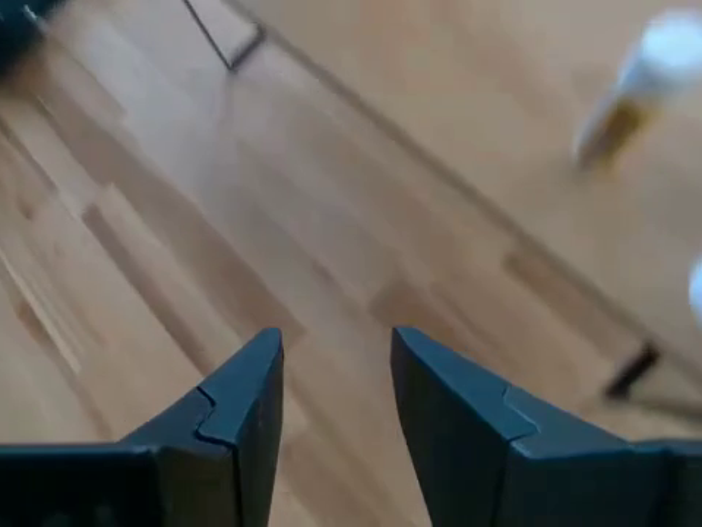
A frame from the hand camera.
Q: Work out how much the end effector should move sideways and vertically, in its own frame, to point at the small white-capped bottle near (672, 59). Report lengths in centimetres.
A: right: 9.4, up: 6.3
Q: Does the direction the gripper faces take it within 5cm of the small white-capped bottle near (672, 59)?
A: No
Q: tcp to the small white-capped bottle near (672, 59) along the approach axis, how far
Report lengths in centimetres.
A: 4.9
